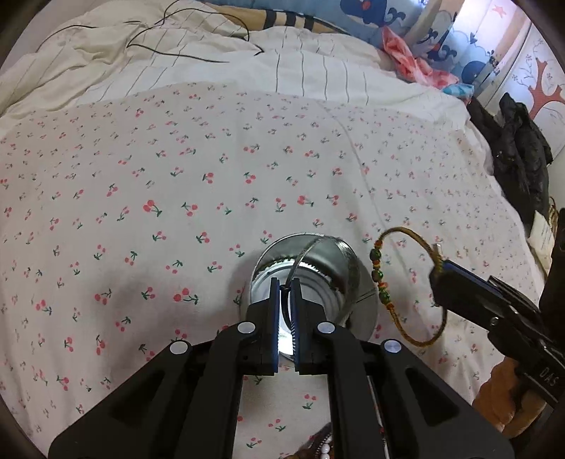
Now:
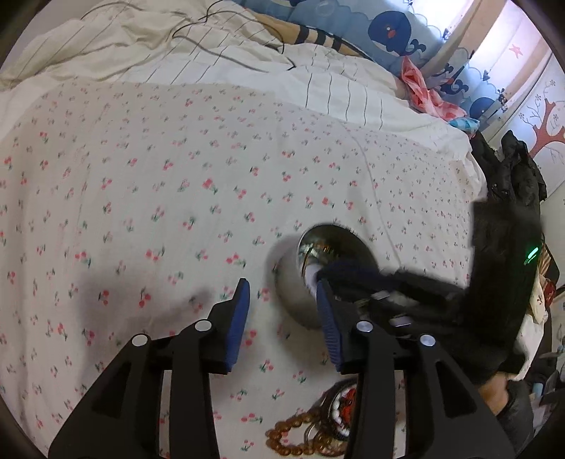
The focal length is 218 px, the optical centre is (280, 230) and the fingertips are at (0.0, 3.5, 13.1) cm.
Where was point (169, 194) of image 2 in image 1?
[111, 224]
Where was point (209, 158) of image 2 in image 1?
[155, 172]
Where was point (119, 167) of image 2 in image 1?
[67, 202]
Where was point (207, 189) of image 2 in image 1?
[150, 211]
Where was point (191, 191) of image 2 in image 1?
[134, 217]
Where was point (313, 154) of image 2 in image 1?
[283, 143]
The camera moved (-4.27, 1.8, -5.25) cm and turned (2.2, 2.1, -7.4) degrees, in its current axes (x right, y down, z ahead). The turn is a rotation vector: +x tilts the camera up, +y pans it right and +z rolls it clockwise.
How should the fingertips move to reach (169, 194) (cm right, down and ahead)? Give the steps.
In image 1: (111, 224)
Lens distortion: too large to triangulate
Depth ~ 20.0 cm
Right of the camera ~ -11.4 cm
Down from the camera ~ -3.7 cm
From the fingertips = (right, down, depth) - fingertips = (-11.4, -3.7, 20.0) - (0.0, 3.5, 13.1) = (-11.4, -7.2, 6.9) cm
Between the fingers? no
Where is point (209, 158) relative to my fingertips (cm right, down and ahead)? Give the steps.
In image 1: (155, 172)
Lens distortion: too large to triangulate
Depth ~ 24.4 cm
Right of the camera ~ -8.6 cm
Down from the camera ~ -8.7 cm
From the fingertips = (right, down, depth) - fingertips = (-8.6, -8.7, 24.4) - (0.0, 3.5, 13.1) = (-8.6, -12.2, 11.3) cm
Between the fingers? no
